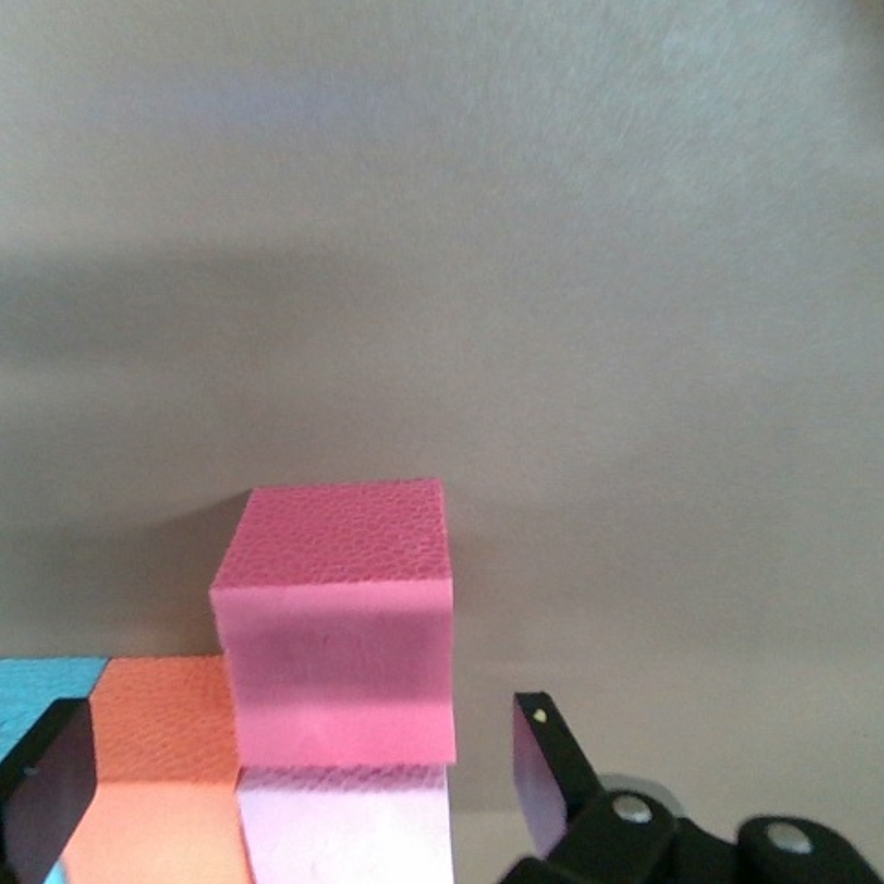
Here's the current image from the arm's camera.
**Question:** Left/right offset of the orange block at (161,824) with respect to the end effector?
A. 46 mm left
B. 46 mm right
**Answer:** A.

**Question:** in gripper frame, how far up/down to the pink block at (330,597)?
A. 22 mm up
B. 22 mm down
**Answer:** A.

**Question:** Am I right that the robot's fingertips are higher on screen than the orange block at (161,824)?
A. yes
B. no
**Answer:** A.

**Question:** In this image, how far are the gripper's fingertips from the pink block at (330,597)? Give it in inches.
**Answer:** 1.0 in

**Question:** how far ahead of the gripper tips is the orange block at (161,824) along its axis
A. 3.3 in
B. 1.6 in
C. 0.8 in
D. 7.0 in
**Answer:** B.

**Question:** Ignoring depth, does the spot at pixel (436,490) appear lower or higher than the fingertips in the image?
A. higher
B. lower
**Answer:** A.

